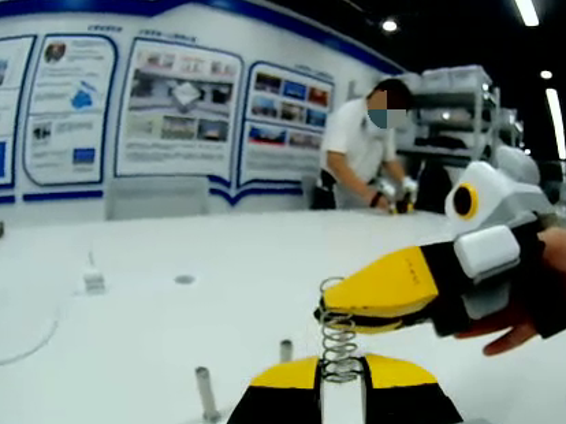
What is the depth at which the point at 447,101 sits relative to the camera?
7.474ft

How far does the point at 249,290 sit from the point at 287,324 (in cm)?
12.4

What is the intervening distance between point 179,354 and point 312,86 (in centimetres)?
277.4

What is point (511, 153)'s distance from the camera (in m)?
0.163

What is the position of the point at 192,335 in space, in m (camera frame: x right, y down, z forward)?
(-0.122, 0.155, 0.337)

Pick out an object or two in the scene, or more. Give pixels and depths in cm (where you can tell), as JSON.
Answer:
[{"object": "coil", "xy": [339, 346]}, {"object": "person", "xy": [362, 152], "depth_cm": 155.4}]

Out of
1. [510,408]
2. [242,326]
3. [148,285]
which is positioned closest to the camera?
[510,408]

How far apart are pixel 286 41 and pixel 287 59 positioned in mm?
183

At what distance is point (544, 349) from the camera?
248 millimetres

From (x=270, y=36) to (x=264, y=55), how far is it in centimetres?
20.7

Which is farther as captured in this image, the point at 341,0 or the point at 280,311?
the point at 341,0

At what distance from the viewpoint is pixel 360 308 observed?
0.114 meters

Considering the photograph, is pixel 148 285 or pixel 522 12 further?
pixel 522 12

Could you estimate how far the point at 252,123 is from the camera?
2.407 metres

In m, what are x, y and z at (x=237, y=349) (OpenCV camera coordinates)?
(-0.060, 0.163, 0.319)

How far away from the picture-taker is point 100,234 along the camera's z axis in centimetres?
75.1

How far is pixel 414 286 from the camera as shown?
4.38 inches

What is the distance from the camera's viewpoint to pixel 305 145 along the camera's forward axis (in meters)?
2.759
